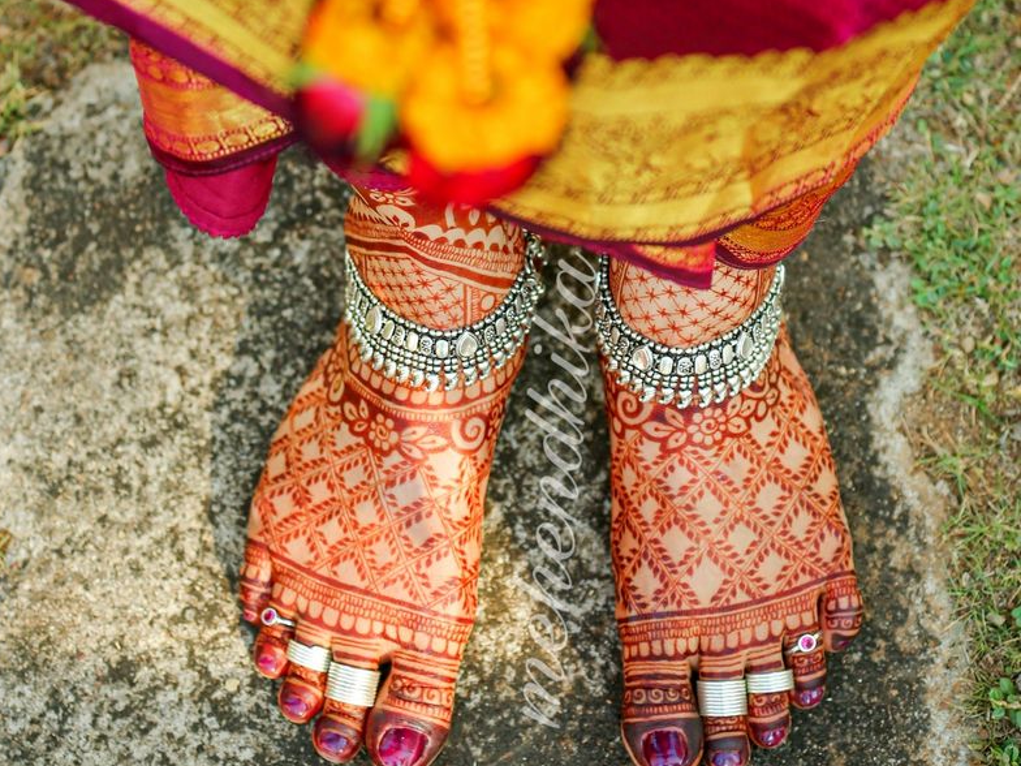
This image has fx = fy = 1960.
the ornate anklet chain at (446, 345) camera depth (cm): 79
